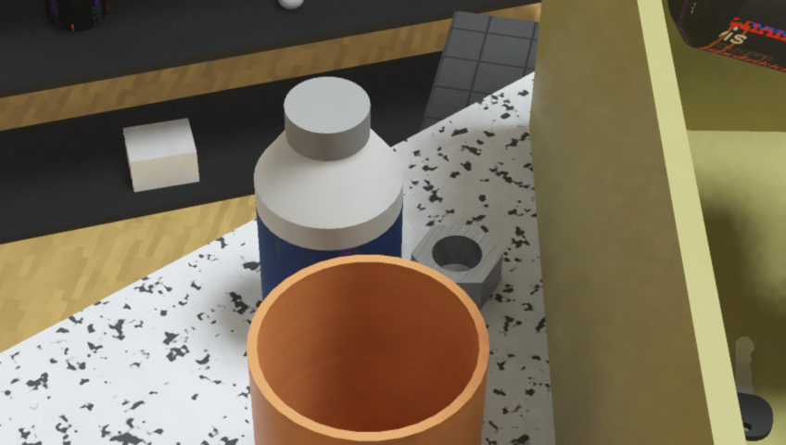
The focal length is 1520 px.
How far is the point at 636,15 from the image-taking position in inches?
15.57

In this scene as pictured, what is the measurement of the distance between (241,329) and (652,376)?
0.268m

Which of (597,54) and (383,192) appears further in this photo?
(383,192)

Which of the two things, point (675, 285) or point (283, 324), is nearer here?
point (675, 285)

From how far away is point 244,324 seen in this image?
60.5 cm

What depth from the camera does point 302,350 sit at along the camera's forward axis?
500mm

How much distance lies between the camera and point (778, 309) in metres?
0.610

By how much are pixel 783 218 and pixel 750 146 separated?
45 millimetres

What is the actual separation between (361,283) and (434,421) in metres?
0.067

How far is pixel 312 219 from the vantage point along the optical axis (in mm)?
534

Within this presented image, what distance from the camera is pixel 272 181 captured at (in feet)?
1.774

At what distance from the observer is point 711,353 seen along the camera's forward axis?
0.311 m

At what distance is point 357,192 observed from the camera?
53.4 centimetres

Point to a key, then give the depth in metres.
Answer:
(749, 401), 0.573 metres

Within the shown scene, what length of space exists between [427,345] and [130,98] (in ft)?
4.934

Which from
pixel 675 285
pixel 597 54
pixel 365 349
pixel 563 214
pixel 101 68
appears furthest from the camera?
pixel 101 68

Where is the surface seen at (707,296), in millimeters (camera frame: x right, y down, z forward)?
(67, 16, 322)

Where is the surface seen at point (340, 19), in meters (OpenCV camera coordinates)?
(-0.059, -0.227, 1.706)
